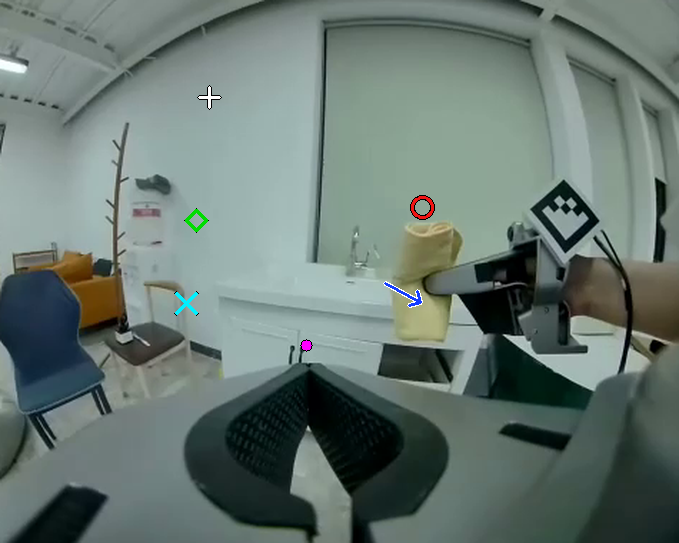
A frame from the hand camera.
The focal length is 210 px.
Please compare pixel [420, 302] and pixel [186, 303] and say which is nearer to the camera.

pixel [420, 302]

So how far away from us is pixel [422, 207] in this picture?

125.8 cm

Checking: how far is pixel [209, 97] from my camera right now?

110.9 cm

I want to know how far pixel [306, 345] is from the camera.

78.5 cm

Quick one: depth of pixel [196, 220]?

128.1 cm

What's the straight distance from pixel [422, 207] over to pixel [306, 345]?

102.2 cm

